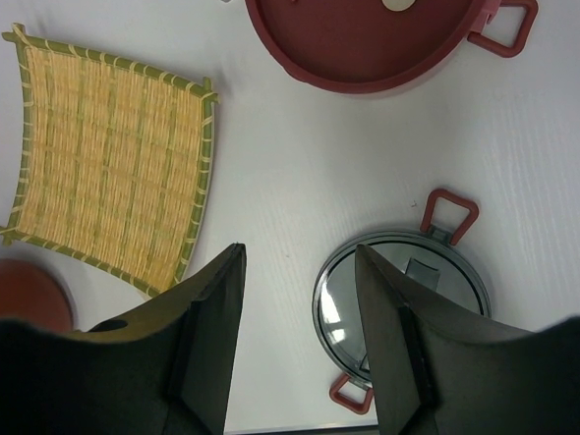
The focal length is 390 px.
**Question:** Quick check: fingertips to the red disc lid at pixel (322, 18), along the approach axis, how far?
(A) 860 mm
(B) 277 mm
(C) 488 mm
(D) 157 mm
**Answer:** D

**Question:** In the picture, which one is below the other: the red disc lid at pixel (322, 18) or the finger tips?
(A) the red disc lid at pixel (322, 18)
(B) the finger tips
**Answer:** B

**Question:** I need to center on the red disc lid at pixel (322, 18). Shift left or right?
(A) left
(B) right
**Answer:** B

